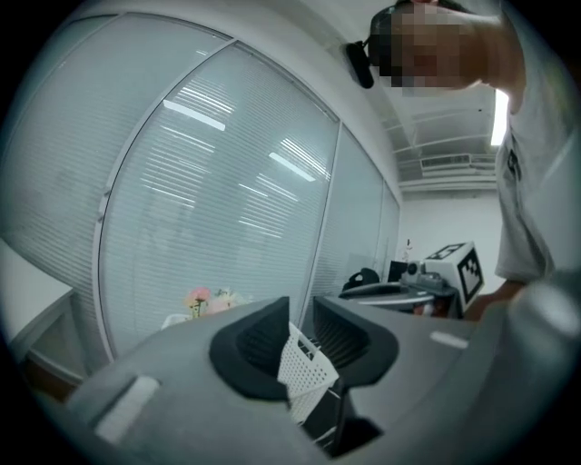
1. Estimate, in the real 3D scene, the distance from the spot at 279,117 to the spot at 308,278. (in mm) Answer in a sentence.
Going straight from the spot at 279,117 to the spot at 308,278 covers 1076 millimetres.
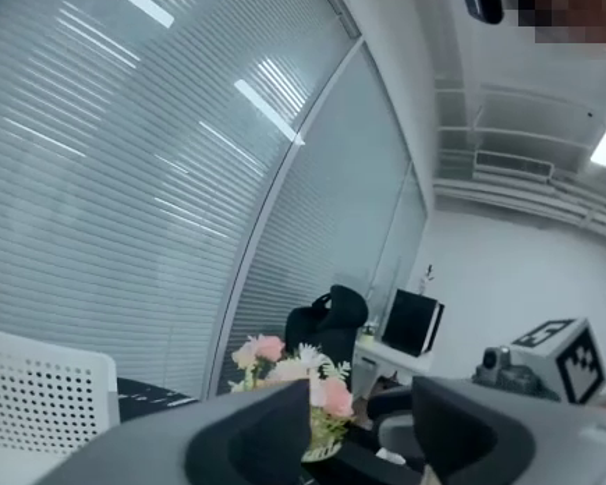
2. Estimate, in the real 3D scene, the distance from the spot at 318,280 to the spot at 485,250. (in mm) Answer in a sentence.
Going straight from the spot at 318,280 to the spot at 485,250 covers 2436 millimetres.
